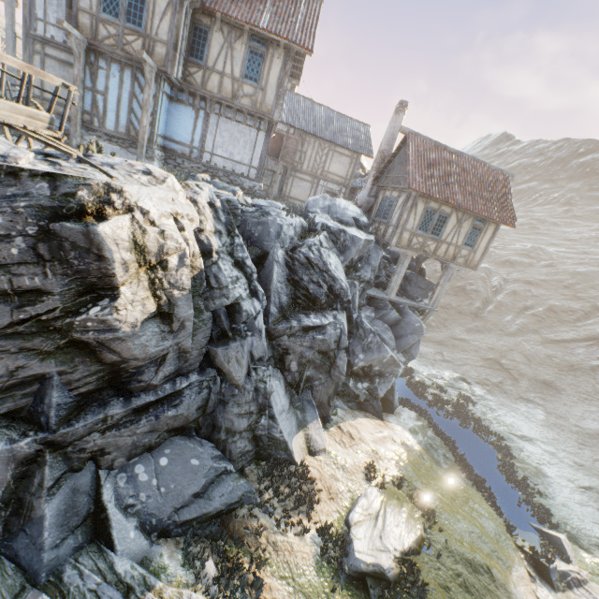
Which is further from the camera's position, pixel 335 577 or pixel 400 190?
pixel 400 190

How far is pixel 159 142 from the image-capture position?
1438cm

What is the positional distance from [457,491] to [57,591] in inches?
558

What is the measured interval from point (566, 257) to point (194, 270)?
6148 cm

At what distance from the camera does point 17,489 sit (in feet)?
18.0

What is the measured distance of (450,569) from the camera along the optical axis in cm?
930

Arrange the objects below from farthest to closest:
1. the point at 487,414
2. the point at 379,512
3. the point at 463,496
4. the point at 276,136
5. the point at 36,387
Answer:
the point at 276,136 > the point at 487,414 > the point at 463,496 > the point at 379,512 > the point at 36,387

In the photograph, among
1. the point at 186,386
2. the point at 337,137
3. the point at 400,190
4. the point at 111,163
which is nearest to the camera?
the point at 111,163

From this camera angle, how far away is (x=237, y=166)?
1564 centimetres

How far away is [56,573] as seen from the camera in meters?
5.65

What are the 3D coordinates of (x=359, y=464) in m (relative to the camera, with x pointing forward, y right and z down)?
(11.63, 2.34, 6.42)

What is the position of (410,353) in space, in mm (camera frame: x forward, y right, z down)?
(18828, 6972, 3383)

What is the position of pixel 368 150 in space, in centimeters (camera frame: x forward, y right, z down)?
(2616, 601, -1304)

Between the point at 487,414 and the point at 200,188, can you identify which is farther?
the point at 487,414

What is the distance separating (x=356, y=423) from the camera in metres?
14.2

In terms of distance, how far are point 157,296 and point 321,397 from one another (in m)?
8.35

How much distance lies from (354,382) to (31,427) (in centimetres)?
1287

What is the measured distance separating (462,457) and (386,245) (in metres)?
13.2

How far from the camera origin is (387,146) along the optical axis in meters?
18.9

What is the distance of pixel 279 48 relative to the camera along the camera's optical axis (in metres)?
13.4

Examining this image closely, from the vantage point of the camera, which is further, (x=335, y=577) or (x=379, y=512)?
(x=379, y=512)

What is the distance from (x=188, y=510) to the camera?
749cm

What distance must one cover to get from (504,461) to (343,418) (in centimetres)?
1137
